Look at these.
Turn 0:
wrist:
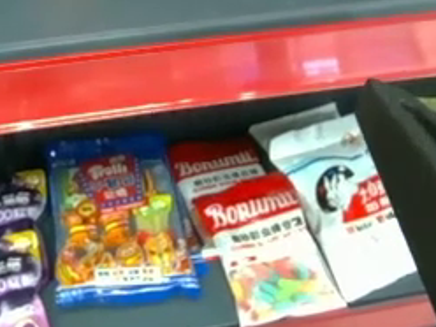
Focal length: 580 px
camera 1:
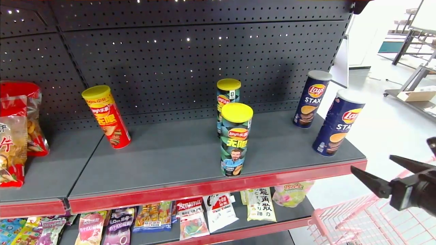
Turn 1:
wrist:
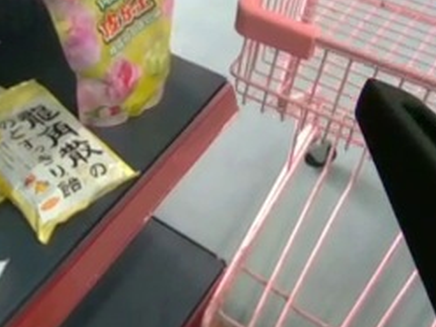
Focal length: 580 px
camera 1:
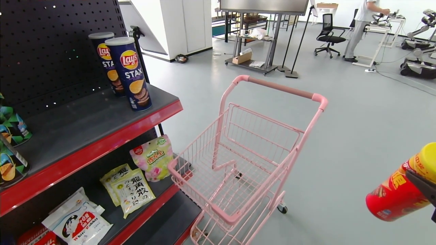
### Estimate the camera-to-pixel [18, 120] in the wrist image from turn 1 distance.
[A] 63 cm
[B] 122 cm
[A] 63 cm

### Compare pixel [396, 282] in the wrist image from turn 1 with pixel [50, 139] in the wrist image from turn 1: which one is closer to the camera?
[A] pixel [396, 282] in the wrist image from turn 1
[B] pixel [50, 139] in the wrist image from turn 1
[B] pixel [50, 139] in the wrist image from turn 1

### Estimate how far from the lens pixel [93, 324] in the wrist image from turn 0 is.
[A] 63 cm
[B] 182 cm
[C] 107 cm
[A] 63 cm

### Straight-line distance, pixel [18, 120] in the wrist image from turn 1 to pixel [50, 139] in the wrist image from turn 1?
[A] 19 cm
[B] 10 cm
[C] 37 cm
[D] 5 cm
[D] 5 cm

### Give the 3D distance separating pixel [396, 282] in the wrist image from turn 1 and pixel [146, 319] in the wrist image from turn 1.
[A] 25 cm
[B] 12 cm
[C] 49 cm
[C] 49 cm

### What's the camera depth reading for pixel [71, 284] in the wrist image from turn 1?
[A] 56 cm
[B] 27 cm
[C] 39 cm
[A] 56 cm

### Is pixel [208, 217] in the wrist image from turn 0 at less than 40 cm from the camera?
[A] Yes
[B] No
[B] No

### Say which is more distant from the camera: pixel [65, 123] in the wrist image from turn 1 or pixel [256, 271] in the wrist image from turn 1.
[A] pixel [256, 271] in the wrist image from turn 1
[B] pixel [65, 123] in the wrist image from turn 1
[A] pixel [256, 271] in the wrist image from turn 1

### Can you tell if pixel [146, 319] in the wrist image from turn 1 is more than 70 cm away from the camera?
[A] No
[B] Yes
[B] Yes

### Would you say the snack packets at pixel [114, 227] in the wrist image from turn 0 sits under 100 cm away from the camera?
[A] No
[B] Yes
[B] Yes

